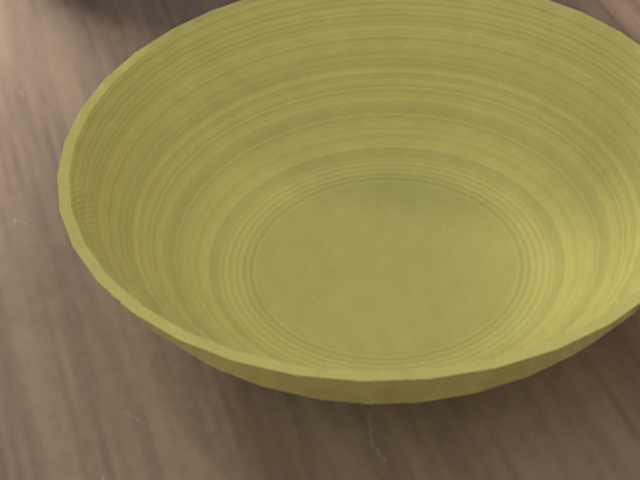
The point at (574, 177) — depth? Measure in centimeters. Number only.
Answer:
42.6
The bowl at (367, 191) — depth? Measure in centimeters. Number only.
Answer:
44.3
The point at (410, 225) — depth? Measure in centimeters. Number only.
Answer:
43.0
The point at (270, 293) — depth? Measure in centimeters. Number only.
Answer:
41.0
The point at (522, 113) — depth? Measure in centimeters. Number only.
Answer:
44.3
